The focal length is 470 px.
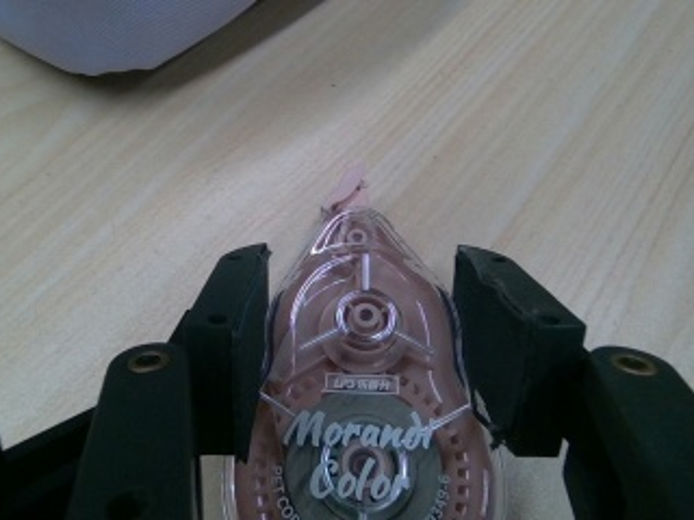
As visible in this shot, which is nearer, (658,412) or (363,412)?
(658,412)

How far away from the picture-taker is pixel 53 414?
101 millimetres

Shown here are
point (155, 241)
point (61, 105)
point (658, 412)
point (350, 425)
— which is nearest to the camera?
point (658, 412)

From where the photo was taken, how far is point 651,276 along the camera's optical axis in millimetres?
125

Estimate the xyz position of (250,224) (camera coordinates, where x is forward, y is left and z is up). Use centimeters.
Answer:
(12.7, 2.6, 1.0)

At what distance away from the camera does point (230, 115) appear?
0.475ft

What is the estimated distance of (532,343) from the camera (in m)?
0.072

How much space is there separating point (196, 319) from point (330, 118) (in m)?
0.093

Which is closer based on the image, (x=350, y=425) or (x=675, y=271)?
(x=350, y=425)

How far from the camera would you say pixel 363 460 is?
0.077 metres

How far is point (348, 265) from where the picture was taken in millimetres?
98

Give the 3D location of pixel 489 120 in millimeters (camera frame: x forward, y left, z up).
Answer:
(148, -44, 43)

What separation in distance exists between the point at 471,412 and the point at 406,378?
1.3 cm

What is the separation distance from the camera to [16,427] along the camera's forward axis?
0.327ft

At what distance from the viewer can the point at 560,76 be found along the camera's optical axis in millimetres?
159

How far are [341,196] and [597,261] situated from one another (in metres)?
0.070

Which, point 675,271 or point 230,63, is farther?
point 230,63

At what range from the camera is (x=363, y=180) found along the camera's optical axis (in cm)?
13.5

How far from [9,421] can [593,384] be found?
0.116m

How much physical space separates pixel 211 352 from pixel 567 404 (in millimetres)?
55

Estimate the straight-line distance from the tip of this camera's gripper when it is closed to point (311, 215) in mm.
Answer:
28

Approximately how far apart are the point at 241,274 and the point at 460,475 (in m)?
0.051

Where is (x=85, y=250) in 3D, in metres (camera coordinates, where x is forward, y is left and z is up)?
(0.121, 0.069, 0.003)

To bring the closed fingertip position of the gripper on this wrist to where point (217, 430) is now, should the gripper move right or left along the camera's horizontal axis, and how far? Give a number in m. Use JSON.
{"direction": "left", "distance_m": 0.024}

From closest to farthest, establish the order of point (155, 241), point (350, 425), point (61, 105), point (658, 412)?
point (658, 412) → point (350, 425) → point (155, 241) → point (61, 105)

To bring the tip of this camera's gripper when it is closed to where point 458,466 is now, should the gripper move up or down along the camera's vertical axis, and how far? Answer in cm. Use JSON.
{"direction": "down", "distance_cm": 2.7}

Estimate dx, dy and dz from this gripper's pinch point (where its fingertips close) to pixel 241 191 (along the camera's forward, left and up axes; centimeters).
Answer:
(1.8, 3.4, 2.7)
